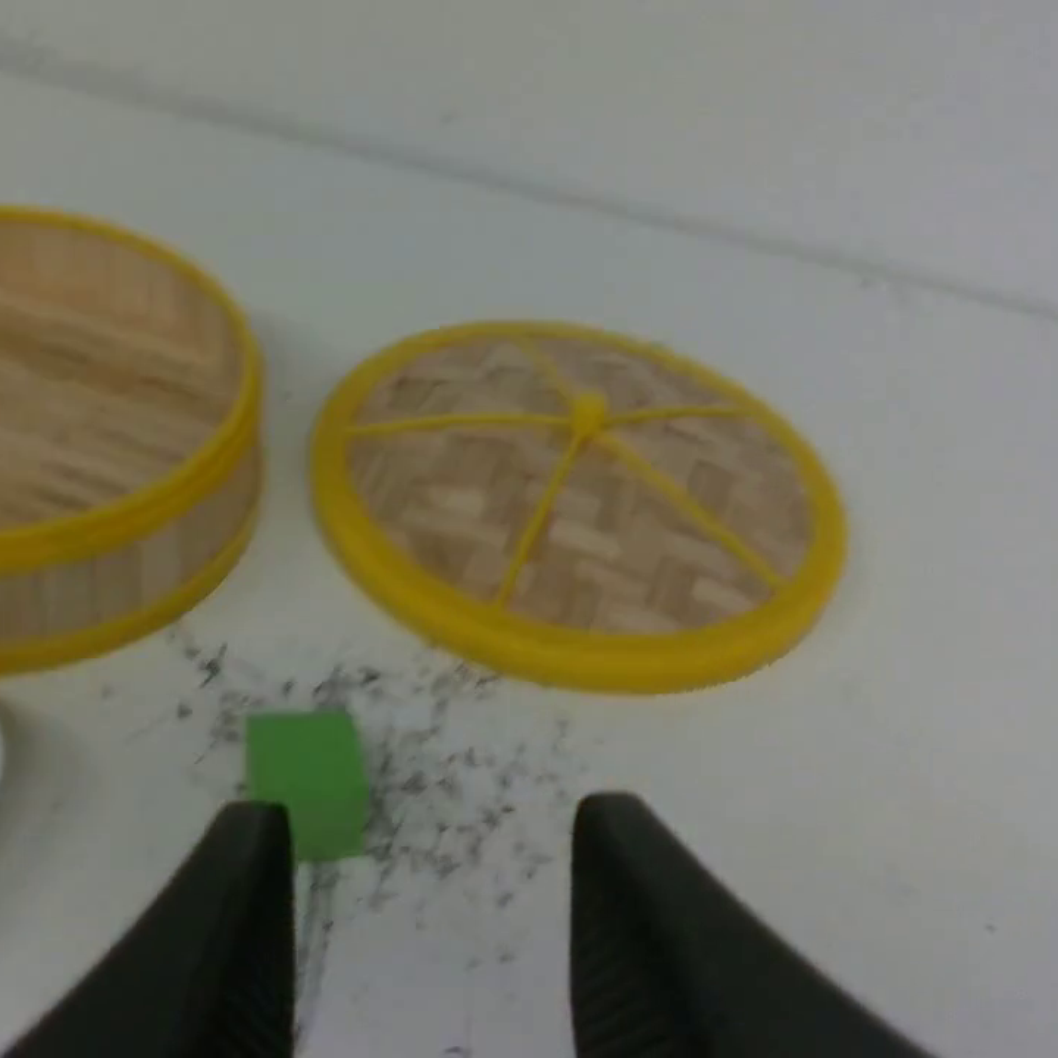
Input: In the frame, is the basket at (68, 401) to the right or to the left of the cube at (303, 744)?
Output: left
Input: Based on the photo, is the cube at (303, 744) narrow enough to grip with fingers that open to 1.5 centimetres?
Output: nope
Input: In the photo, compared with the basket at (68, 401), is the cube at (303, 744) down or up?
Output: down
